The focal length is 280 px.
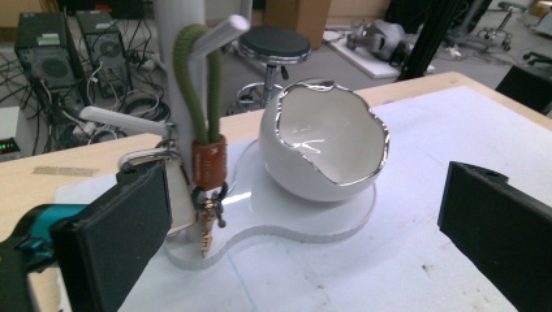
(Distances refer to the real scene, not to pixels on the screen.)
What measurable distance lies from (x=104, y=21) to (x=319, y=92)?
1.54 meters

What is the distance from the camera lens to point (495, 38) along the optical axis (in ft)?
10.98

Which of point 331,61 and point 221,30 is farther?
point 331,61

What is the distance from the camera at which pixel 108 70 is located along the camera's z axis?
141.5 cm

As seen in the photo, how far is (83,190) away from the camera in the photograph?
29.3 cm

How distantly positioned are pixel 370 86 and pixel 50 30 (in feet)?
6.16

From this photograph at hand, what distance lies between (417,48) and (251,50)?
0.83 metres

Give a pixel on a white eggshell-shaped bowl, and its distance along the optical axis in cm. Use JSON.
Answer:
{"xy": [326, 142], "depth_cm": 34.1}

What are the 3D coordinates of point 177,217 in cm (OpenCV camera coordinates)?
(-6.8, 4.3, 19.6)

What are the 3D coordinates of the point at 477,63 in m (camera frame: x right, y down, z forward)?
(1.991, -0.922, 2.777)

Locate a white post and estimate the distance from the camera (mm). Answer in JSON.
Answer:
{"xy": [167, 34], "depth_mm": 131}

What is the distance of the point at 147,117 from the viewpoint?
4.619ft

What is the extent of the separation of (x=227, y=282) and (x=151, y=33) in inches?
85.94

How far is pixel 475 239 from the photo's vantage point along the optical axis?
0.08 meters

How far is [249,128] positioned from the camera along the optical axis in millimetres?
437

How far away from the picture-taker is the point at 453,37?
3.15 metres

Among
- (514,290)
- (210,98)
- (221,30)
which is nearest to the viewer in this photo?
(514,290)

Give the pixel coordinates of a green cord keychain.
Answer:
[193, 91]

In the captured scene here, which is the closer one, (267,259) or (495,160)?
(267,259)

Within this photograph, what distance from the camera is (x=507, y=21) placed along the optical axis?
11.123 feet
